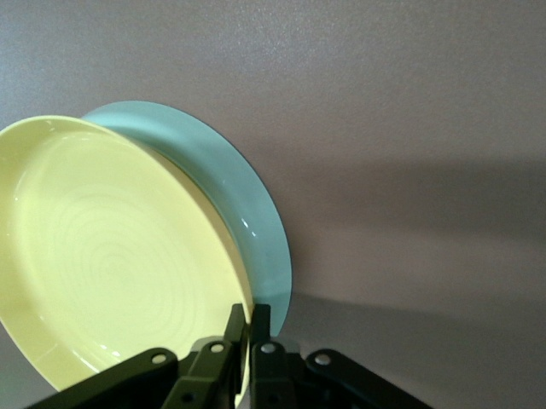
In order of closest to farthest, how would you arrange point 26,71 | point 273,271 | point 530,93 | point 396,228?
point 530,93, point 396,228, point 273,271, point 26,71

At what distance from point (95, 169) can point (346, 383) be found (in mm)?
156

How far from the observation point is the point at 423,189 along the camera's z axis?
14.0 cm

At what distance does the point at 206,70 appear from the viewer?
16.1 centimetres

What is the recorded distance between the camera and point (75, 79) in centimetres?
19.1

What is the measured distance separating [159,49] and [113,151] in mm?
57

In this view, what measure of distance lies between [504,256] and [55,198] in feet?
0.761

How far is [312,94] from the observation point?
0.146 meters

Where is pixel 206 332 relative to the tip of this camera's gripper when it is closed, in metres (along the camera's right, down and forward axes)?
(-0.027, 0.010, 0.018)

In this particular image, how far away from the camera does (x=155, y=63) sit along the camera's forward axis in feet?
0.557

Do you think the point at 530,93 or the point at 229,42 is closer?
the point at 530,93

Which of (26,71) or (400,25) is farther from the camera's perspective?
(26,71)

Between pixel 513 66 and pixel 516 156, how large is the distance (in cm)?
3.3

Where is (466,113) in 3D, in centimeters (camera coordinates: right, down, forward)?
(7.4, -3.6, 12.7)

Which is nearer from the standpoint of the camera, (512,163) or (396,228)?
(512,163)

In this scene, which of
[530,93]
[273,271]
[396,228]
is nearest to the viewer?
[530,93]

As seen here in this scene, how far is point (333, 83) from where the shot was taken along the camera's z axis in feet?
0.465

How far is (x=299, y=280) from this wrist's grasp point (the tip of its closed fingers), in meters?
0.032

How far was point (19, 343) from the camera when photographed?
0.684ft

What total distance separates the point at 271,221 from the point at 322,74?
7.4 cm

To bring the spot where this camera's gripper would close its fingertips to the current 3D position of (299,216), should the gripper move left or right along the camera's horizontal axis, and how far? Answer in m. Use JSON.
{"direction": "right", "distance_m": 0.023}

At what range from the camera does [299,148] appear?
0.508ft

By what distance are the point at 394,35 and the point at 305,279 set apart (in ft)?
0.388

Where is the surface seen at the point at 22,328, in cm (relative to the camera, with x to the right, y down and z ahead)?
(-16.4, 8.0, 21.2)

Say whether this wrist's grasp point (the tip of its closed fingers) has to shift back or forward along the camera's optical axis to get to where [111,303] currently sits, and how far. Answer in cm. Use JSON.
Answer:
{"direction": "forward", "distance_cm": 4.1}

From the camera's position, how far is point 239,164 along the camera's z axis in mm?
167

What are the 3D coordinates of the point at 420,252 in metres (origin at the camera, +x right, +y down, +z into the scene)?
(0.065, 0.021, 0.147)
